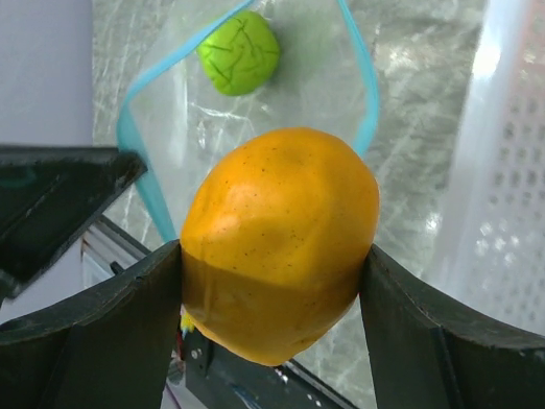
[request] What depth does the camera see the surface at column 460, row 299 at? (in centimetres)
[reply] 18.2
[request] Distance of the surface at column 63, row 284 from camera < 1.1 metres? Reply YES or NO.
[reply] YES
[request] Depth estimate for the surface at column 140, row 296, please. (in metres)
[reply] 0.101
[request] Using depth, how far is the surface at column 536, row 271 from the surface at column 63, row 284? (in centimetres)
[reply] 77.6
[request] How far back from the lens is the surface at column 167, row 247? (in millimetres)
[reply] 134
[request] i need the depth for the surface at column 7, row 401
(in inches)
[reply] 2.3
